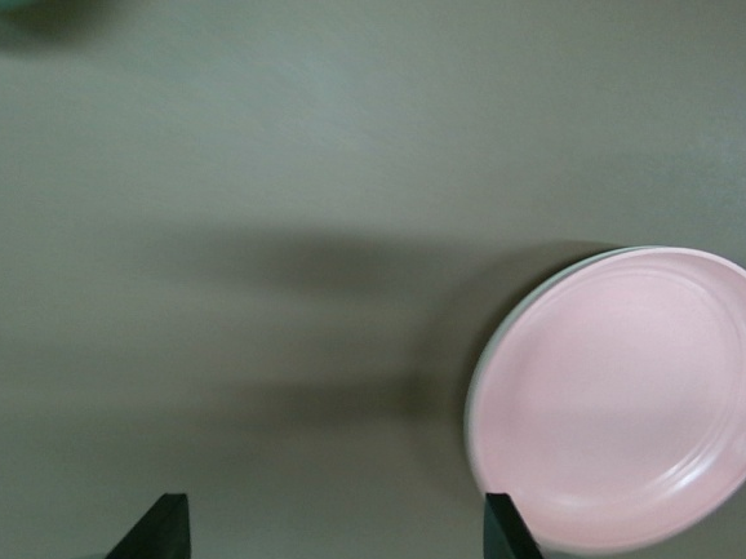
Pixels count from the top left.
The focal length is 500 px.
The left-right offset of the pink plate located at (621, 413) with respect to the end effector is 0.171 meters to the right.
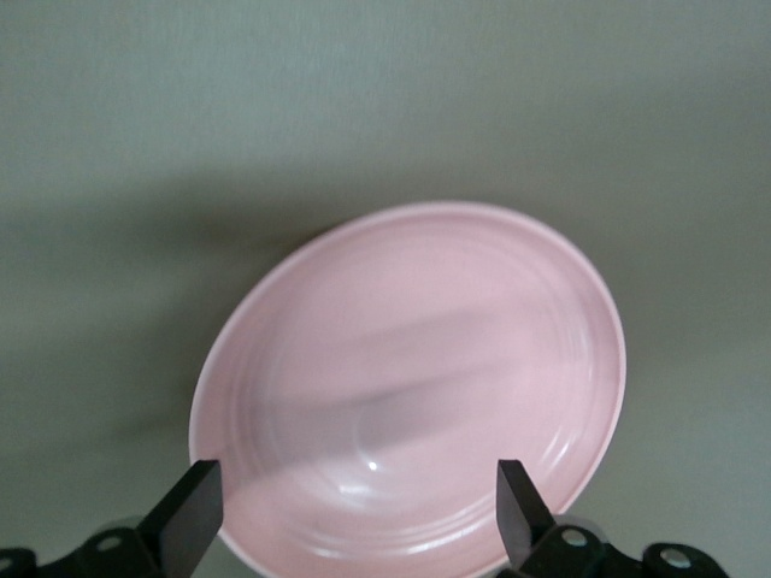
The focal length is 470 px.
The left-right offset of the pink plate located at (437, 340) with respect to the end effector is 0.033 meters to the right.
